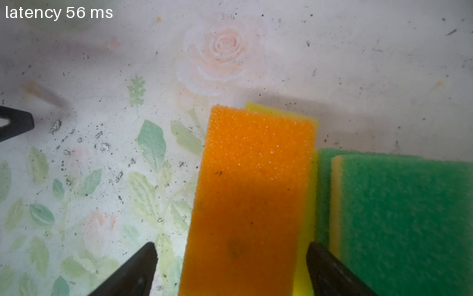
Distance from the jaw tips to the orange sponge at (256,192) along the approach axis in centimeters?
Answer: about 1.7 cm
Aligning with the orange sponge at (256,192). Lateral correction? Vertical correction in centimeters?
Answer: 1.4 cm right, 2.5 cm up
